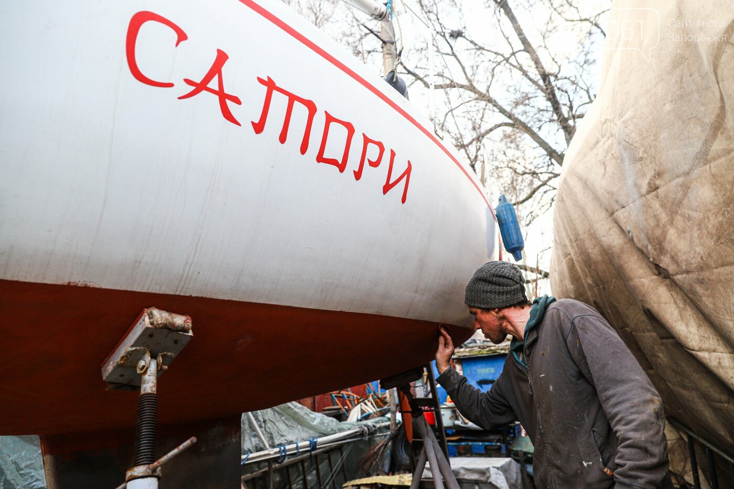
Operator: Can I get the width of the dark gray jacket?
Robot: 0.53 m
